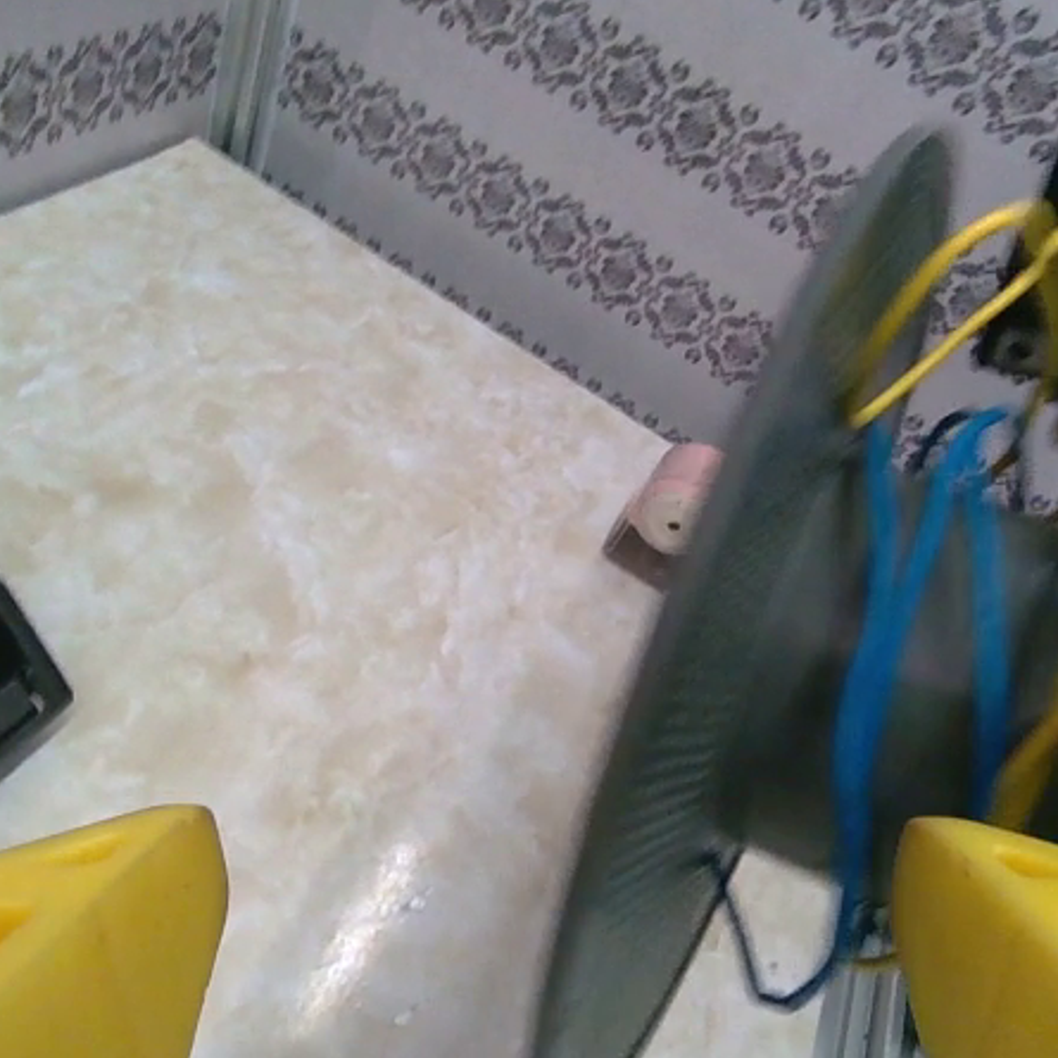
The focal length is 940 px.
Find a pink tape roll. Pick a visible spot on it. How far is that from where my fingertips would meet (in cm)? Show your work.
Where the fingertips would meet: at (560, 860), depth ~ 9.4 cm
Pink tape roll: at (666, 509), depth ~ 60.7 cm
Ahead = object depth - fingertip depth = 60.7 - 9.4 = 51.3 cm
Right of the fingertips ~ 7.3 cm
Down from the fingertips ~ -4.0 cm
Straight-line distance = sqrt(ahead**2 + right**2 + down**2) = sqrt(51.3**2 + 7.3**2 + (-4.0)**2) = 52.0 cm
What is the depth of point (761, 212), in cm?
70.5
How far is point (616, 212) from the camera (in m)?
0.747
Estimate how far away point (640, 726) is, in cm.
10.8
